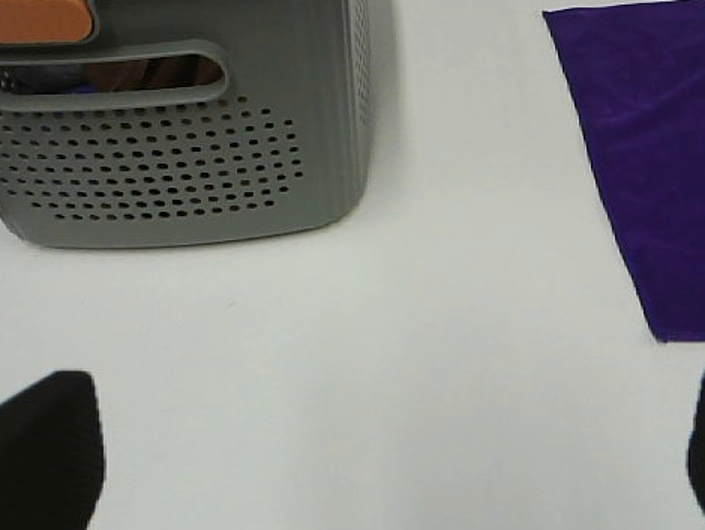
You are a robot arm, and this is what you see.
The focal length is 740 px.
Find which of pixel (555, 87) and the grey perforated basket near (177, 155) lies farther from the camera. pixel (555, 87)
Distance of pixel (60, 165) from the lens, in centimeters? 41.2
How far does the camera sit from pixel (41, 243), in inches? 18.8
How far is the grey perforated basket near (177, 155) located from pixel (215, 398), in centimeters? 13.3
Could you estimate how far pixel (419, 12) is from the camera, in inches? 24.1
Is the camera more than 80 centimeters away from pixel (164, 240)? No
